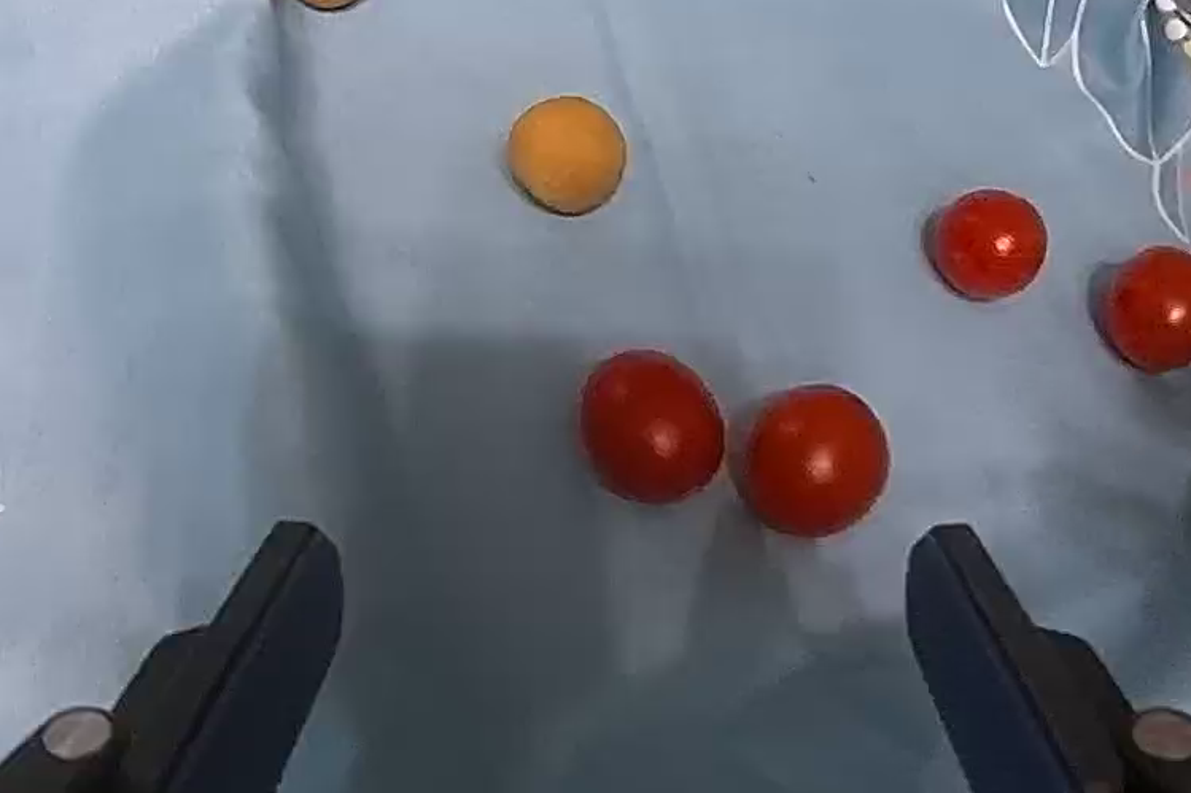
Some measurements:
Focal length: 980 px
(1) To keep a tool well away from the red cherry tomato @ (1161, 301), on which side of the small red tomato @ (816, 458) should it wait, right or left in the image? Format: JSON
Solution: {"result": "left"}
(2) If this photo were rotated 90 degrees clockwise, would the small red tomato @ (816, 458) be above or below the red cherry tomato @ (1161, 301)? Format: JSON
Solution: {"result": "above"}
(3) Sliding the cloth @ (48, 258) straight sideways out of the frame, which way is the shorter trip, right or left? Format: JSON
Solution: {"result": "left"}
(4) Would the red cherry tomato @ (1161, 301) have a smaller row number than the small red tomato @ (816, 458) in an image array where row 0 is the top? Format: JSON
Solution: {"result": "yes"}
